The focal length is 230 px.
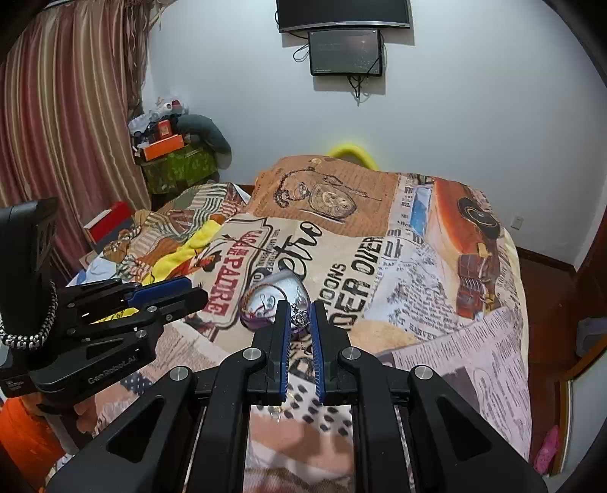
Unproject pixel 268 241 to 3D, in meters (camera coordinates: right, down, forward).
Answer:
(-0.055, -0.019, 0.479)

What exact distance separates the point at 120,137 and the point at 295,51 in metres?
1.384

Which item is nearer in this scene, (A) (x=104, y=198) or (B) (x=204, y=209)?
(B) (x=204, y=209)

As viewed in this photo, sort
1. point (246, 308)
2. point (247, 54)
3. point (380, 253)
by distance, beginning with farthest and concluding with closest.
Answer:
point (247, 54) → point (380, 253) → point (246, 308)

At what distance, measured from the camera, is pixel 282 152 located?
1.481 metres

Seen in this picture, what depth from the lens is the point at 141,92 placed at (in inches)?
54.11

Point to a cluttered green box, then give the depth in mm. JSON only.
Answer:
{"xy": [175, 167], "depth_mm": 1345}

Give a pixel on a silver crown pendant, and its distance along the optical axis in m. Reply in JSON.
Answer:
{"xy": [302, 317], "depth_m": 0.294}

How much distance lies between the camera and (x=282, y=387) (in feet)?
0.221

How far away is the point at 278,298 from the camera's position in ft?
1.044

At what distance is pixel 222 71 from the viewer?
3.999 ft

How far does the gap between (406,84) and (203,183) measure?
1527 mm

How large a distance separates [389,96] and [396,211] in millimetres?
860

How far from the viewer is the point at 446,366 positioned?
0.226 m

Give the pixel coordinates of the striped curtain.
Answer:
(68,114)

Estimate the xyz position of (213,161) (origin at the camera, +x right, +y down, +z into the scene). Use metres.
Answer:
(-0.638, -0.700, 1.663)

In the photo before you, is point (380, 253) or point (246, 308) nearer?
point (246, 308)

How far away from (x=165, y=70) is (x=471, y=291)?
7.732ft

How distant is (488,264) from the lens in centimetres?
40.4

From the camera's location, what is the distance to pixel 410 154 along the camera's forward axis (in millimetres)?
1161
